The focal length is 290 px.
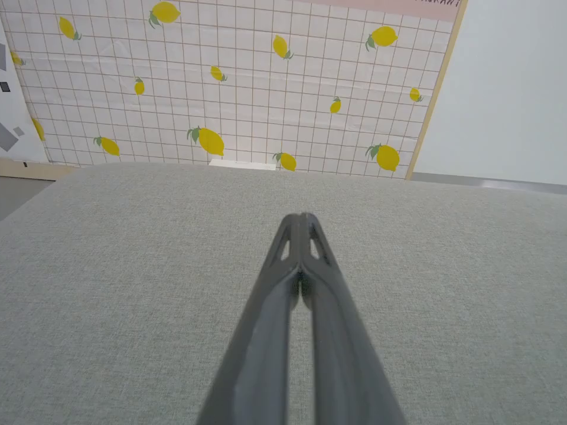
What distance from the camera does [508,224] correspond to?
35.8 centimetres

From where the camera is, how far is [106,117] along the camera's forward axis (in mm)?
876

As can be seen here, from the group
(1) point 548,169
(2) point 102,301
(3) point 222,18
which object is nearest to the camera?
(2) point 102,301

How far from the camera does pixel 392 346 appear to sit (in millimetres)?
210

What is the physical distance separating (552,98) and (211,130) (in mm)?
1219

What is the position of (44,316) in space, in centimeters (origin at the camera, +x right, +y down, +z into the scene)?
(-18.0, 7.8, 21.5)

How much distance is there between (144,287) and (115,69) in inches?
32.03

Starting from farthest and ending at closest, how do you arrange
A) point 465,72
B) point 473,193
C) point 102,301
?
point 465,72 → point 473,193 → point 102,301

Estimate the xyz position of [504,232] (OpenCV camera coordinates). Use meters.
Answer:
(0.267, 0.025, 0.339)

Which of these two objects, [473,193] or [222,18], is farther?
[222,18]

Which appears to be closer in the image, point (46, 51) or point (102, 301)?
point (102, 301)

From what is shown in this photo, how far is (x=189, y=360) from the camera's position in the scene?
0.194 meters

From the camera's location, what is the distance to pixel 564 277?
28.0cm

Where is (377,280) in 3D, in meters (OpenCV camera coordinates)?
(0.084, 0.061, 0.258)

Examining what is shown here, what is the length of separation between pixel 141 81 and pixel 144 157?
0.247 meters

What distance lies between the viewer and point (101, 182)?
0.391 m

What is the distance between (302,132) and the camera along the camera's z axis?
2.936 ft

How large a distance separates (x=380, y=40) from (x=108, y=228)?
0.793 metres

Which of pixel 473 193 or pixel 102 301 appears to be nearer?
pixel 102 301

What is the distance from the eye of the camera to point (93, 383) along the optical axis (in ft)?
0.589

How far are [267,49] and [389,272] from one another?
0.722m

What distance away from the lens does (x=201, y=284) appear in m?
0.244

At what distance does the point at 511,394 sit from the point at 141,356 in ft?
0.821
